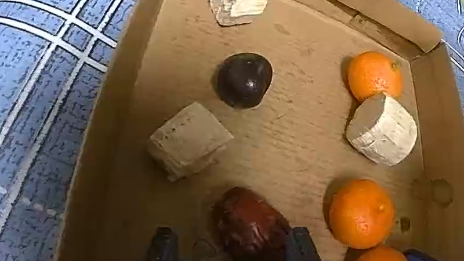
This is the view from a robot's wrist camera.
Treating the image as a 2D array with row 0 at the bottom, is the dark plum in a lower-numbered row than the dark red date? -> No
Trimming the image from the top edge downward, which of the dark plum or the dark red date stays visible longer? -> The dark red date
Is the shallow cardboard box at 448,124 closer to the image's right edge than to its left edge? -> Yes
